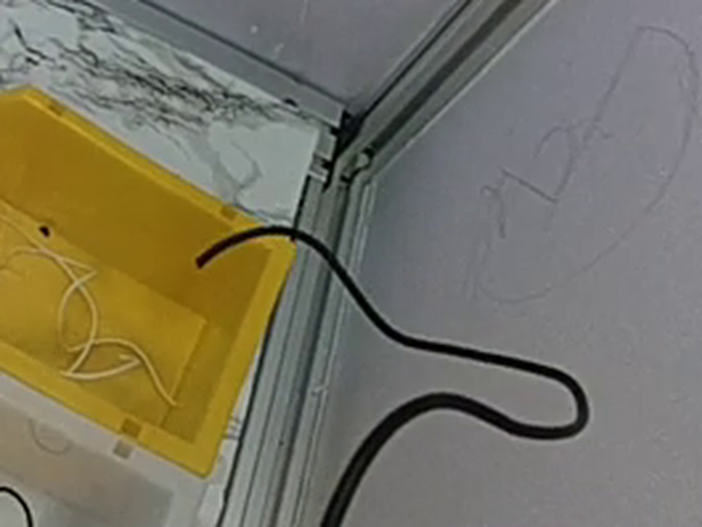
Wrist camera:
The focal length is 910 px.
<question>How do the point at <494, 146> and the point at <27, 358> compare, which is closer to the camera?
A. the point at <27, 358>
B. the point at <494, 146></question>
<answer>A</answer>
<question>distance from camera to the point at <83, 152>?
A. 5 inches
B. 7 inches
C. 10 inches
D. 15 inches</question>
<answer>D</answer>
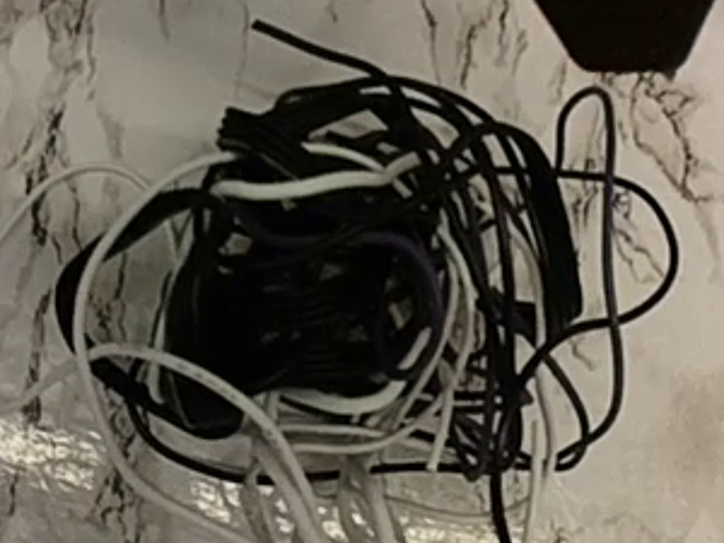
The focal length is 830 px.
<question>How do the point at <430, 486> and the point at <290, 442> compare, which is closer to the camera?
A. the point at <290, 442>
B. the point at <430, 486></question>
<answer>A</answer>
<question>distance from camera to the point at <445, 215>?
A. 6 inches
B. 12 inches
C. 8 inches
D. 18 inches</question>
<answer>A</answer>
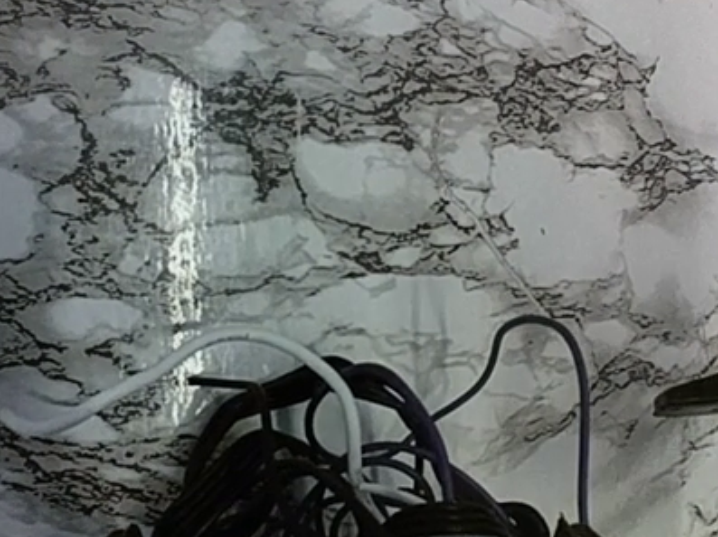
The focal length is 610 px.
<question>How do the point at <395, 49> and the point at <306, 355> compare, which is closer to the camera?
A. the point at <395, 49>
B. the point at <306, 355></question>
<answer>B</answer>
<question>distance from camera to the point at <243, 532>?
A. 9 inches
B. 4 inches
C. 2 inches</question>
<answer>B</answer>
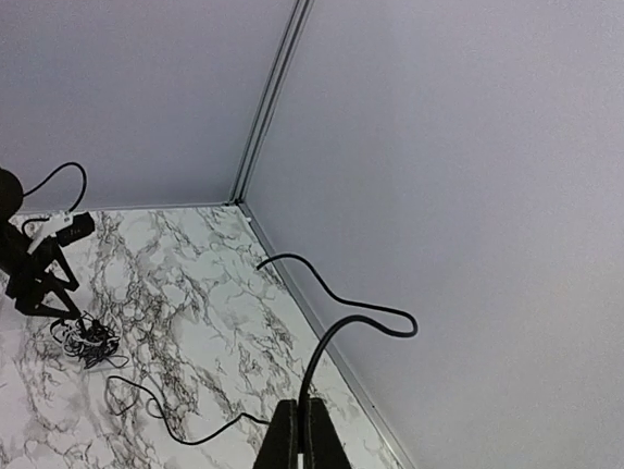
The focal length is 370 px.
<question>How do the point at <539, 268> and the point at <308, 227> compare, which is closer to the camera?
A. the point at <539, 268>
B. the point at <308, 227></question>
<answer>A</answer>
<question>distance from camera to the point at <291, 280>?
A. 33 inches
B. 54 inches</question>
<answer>A</answer>
